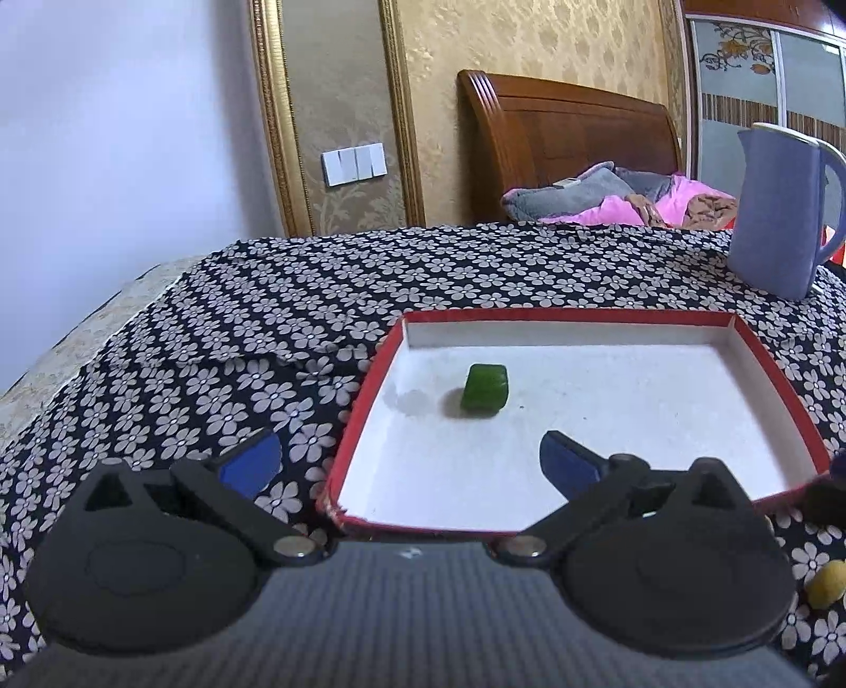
Prompt: Is the horizontal gap from the flowered cloth at x=265, y=328 to the right edge bigger than half the image width?
1) no
2) yes
Response: 2

Prompt: When the flowered cloth at x=265, y=328 is dragged toward the photo's centre, which side of it trails, left or right?
1) left
2) right
Response: 1

